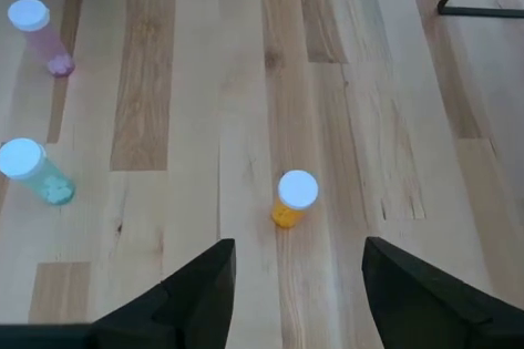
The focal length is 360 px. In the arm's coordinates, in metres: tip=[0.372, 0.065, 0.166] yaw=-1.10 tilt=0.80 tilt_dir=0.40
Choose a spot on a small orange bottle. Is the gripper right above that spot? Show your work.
Small orange bottle: pixel (298, 188)
Spot straight below the gripper: (267, 315)
Offset right in the image ≈ 0.016 m
Offset up in the image ≈ 0.074 m
Image right, in the arm's axes = (cos(yaw), sin(yaw)) = (cos(-1.10), sin(-1.10)) = (0.454, -0.891)
Image up, in the arm's axes = (-sin(yaw), cos(yaw)) = (0.891, 0.454)
Move = offset right · image right + offset up · image up = 0.016 · (0.454, -0.891) + 0.074 · (0.891, 0.454) = (0.073, 0.019) m
Goal = tip + move = (0.372, 0.065) + (0.073, 0.019) = (0.445, 0.084) m
Distance to move = √(0.073² + 0.019²) = 0.075 m
Lined up (within 0.02 m)? 0.075 ≥ 0.02, so no
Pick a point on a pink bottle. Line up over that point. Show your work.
Pink bottle: pixel (30, 17)
Spot straight below the gripper: (267, 315)
Offset right in the image ≈ -0.184 m
Offset up in the image ≈ 0.203 m
Image right, in the arm's axes = (cos(yaw), sin(yaw)) = (cos(-1.10), sin(-1.10)) = (0.454, -0.891)
Image up, in the arm's axes = (-sin(yaw), cos(yaw)) = (0.891, 0.454)
Move = offset right · image right + offset up · image up = -0.184 · (0.454, -0.891) + 0.203 · (0.891, 0.454) = (0.097, 0.256) m
Goal = tip + move = (0.372, 0.065) + (0.097, 0.256) = (0.469, 0.321) m
Distance to move = √(0.097² + 0.256²) = 0.274 m
Lined up to begin with (within 0.02 m)? 0.274 ≥ 0.02, so no
